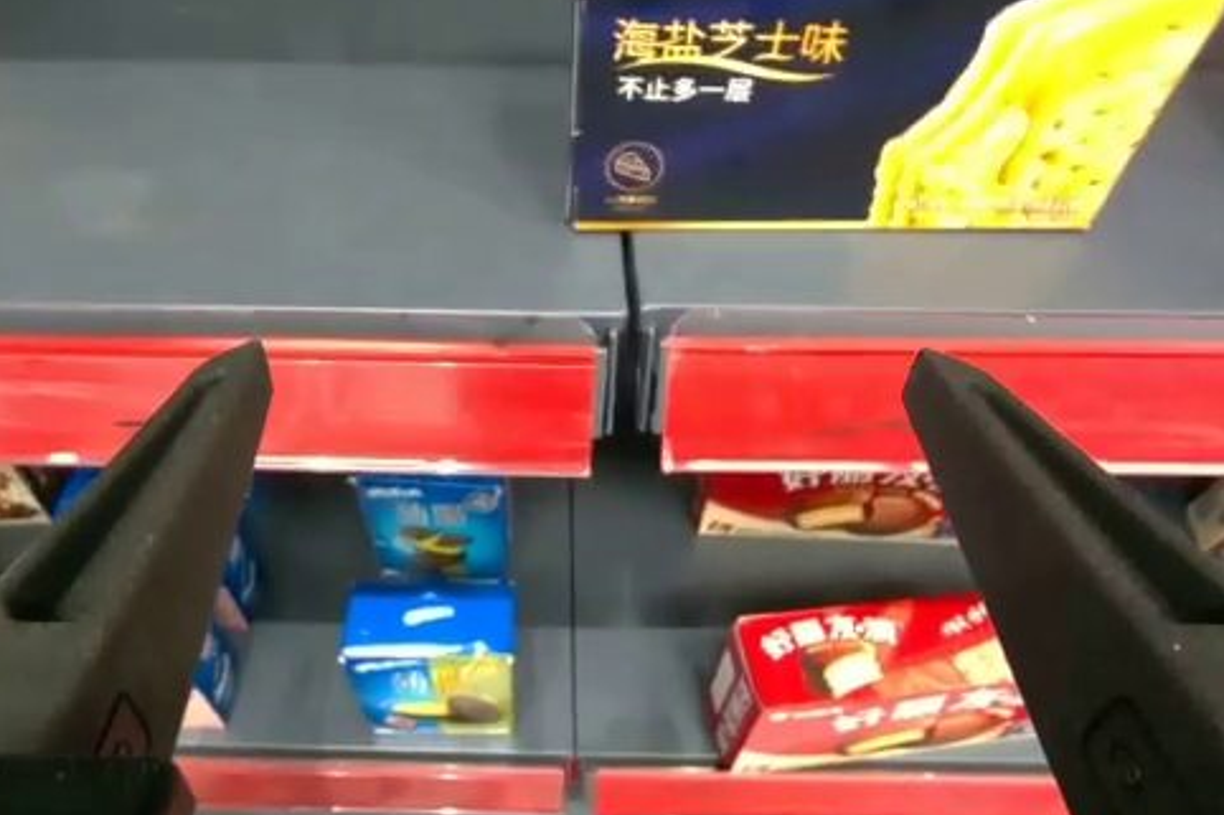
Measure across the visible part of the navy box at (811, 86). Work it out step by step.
Actual size ≈ 15.6 cm
Edge pixels: (572, 86), (1179, 86)
Size in pixels = 1179 - 572 = 607 px
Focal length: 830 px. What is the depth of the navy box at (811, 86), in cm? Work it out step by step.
Distance = focal length · actual size / size in pixels = 830 · 15.6 / 607 = 21.3 cm
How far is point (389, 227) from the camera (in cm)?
25.8
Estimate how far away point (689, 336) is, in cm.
22.3
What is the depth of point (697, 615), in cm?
62.4
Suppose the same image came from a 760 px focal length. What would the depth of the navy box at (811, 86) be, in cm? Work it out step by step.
Distance = focal length · actual size / size in pixels = 760 · 15.6 / 607 = 19.5 cm
